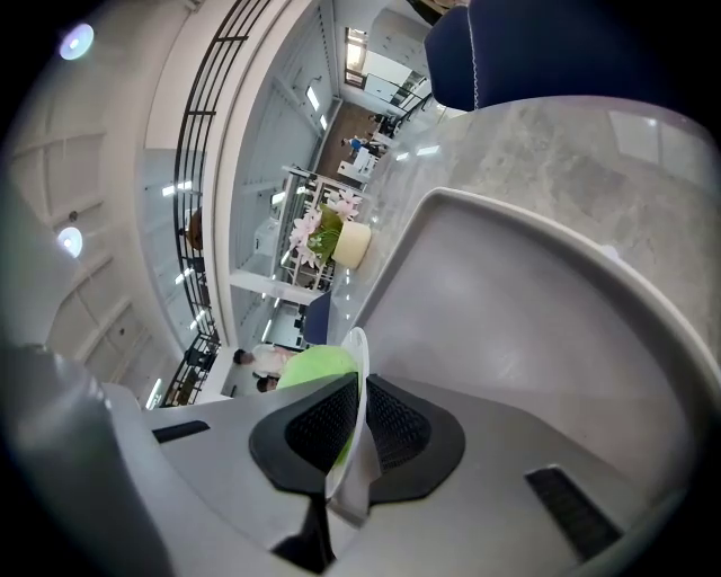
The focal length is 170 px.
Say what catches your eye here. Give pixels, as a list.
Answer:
- cabbage (317,366)
- dish (356,371)

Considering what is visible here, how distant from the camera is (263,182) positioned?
3018mm

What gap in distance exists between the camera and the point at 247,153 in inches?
70.54

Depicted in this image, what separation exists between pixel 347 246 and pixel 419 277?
0.294 meters

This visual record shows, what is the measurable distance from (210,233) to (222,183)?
0.822 m

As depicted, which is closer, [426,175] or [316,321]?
[426,175]

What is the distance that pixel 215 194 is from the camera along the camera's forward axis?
182.2 cm

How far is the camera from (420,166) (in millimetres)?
259

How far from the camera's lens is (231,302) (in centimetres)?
309.4

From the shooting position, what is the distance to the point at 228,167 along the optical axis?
1656mm

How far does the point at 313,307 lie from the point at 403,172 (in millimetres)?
765

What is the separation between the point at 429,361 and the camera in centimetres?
12.5

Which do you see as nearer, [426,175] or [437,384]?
[437,384]

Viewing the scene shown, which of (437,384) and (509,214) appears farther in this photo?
(437,384)

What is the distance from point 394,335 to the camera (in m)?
0.181

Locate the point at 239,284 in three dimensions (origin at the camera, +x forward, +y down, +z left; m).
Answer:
(2.863, -0.161, 2.354)

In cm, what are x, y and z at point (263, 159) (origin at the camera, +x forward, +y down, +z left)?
(261.8, -268.5, 198.5)

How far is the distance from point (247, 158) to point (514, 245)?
3200mm
